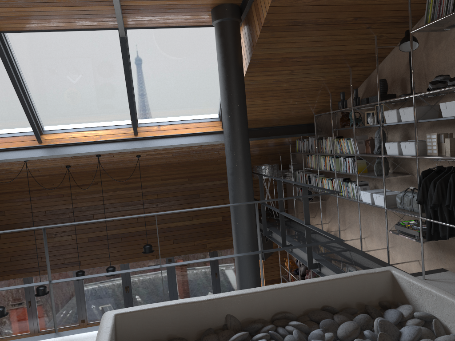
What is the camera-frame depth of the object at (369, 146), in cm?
472.4
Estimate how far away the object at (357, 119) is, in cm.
495.5
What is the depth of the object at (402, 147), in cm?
413.0
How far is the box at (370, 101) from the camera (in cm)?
463.9
